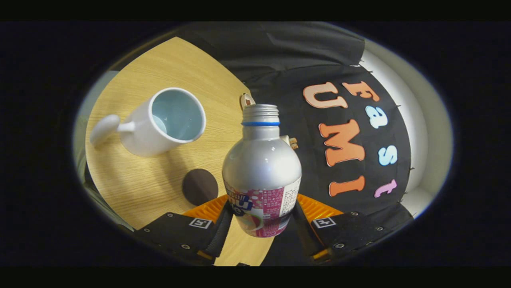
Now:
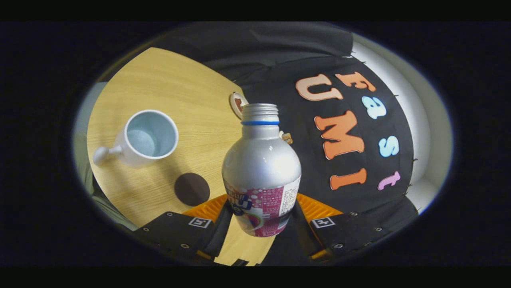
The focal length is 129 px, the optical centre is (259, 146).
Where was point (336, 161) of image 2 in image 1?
[336, 168]
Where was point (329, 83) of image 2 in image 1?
[336, 91]
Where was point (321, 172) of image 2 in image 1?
[322, 178]
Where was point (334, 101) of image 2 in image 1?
[339, 110]
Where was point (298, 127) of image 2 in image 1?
[302, 133]
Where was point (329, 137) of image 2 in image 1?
[332, 144]
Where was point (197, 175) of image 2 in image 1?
[207, 172]
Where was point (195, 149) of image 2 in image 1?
[207, 144]
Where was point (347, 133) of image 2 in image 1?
[349, 141]
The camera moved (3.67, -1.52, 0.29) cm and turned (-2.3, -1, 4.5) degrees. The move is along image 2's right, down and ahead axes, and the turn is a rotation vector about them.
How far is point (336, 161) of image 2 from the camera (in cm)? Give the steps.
Same point in image 1: (336, 168)
Lens distortion: too large to triangulate
Depth by eye ≈ 68.6 cm
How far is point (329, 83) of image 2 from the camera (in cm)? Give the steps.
Same point in image 1: (336, 91)
Lens distortion: too large to triangulate
Depth by eye ≈ 70.0 cm
